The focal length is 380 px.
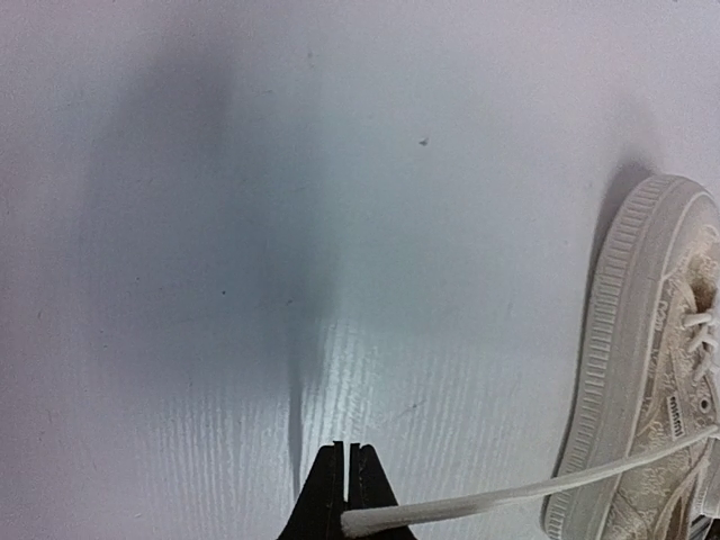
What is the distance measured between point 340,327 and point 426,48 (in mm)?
135

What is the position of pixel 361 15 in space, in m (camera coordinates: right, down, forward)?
(0.005, -0.116, 0.154)

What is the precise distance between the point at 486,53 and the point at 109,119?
18.2cm

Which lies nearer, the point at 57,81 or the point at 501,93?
the point at 57,81

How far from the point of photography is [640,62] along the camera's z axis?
0.674 ft

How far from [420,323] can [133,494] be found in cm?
15.4

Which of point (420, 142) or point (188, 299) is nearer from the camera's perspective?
point (188, 299)

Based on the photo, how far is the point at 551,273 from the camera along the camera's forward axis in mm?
180

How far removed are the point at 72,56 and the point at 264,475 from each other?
0.206 m

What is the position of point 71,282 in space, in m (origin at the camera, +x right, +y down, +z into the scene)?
(-0.114, 0.008, 0.128)

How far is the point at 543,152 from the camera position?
17.8cm

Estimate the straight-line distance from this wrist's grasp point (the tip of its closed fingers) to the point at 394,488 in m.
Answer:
0.091

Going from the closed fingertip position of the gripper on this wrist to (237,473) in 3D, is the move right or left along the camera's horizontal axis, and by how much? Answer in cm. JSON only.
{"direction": "left", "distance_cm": 4.9}

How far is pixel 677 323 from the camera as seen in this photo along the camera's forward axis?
146 mm

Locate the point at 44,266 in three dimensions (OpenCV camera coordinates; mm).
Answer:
(-127, 1, 124)

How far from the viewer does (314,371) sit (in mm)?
152

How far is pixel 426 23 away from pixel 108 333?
7.96 inches

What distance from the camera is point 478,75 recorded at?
0.169m

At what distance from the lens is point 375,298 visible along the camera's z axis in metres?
0.158

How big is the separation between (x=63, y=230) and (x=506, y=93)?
216 mm

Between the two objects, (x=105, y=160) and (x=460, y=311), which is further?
(x=460, y=311)

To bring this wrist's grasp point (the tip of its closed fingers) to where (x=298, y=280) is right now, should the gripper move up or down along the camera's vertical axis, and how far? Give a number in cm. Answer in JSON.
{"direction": "up", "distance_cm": 4.5}

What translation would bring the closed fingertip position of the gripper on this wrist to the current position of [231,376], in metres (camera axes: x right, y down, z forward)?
(-0.048, -0.006, 0.051)

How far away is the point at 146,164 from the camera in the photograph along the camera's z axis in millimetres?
135

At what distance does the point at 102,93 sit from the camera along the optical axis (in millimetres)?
128
